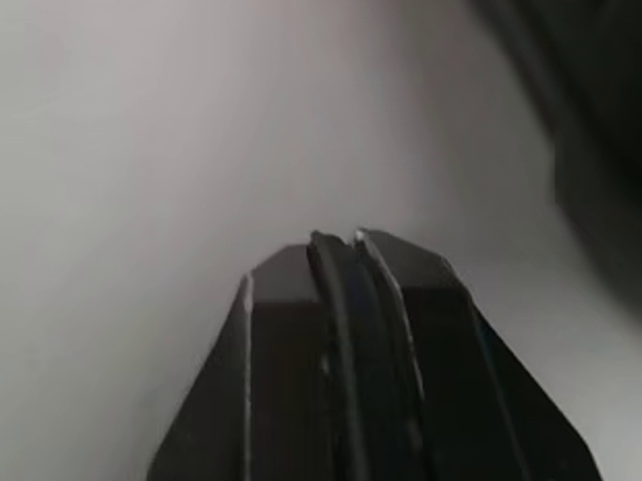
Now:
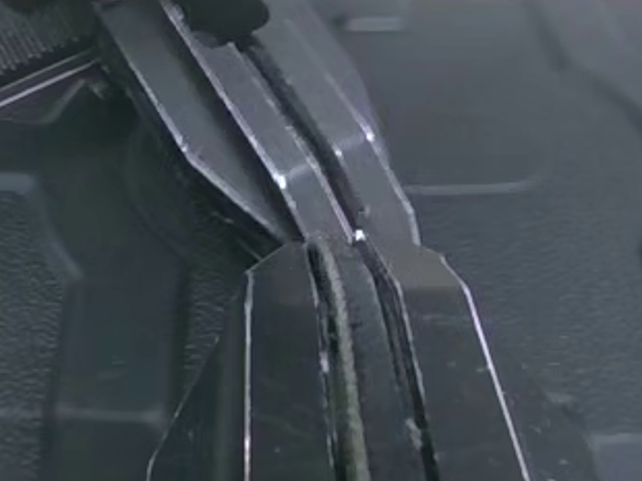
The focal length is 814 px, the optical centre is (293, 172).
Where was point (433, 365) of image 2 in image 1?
on the gripper
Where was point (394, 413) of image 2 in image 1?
on the gripper
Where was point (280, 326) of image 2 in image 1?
on the gripper
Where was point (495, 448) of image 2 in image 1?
on the gripper
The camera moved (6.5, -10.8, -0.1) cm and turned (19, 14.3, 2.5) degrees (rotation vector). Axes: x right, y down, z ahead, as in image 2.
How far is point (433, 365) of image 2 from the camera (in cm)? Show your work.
Match in image 1: it moves with the camera, so can't triangulate
Depth ≈ 6.7 cm
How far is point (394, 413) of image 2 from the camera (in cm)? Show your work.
Match in image 1: it moves with the camera, so can't triangulate
Depth ≈ 6.4 cm
